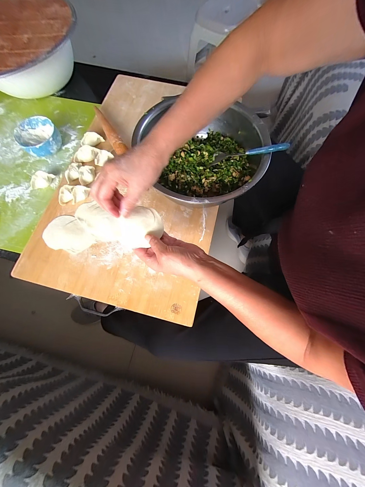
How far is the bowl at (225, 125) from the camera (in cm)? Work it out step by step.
Edges: (131, 143), (271, 143)
Actual span across the line of sight ≈ 32.6 cm
Span in pixels = 271 - 131 = 140 px
Focal length ≈ 180 px
Depth = focal length × actual span / span in pixels = 180 × 32.6 / 140 = 41.9 cm
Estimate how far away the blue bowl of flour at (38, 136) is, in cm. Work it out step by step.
Edges: (14, 136), (61, 136)
Actual span across the line of sight ≈ 12.9 cm
Span in pixels = 61 - 14 = 47 px
Depth = focal length × actual span / span in pixels = 180 × 12.9 / 47 = 49.4 cm
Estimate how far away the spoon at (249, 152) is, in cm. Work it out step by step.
Edges: (212, 160), (290, 144)
Actual span across the line of sight ≈ 16.4 cm
Span in pixels = √((290 - 212)² + (160 - 144)²) = 80 px
Depth = focal length × actual span / span in pixels = 180 × 16.4 / 80 = 36.9 cm
